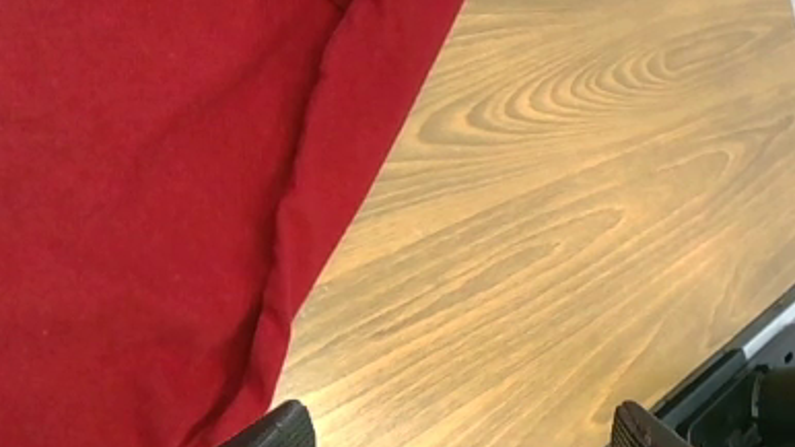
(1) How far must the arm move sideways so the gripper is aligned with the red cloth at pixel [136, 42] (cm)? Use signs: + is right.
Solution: -11.6
